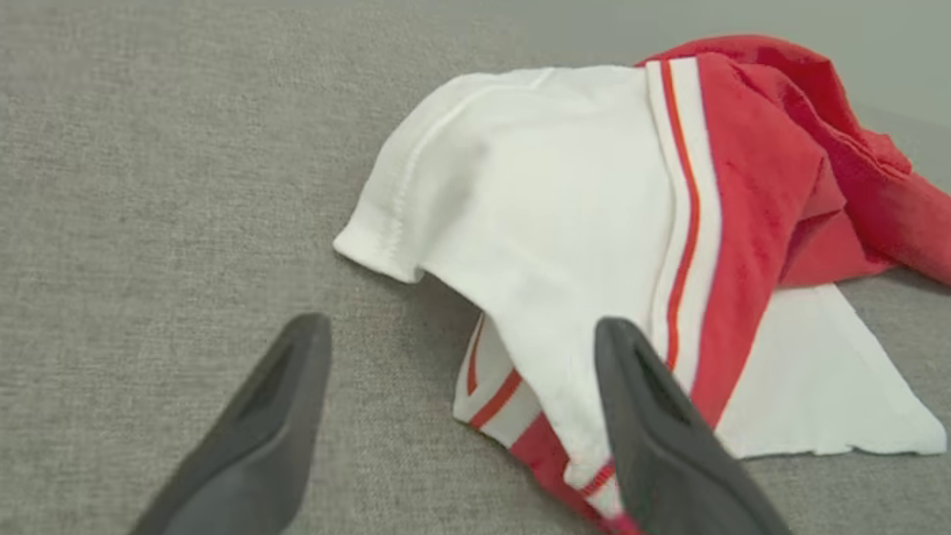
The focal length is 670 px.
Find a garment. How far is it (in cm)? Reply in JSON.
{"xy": [667, 188], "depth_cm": 19.7}
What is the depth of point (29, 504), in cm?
13.0
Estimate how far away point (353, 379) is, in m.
0.17
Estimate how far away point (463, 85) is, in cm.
21.6
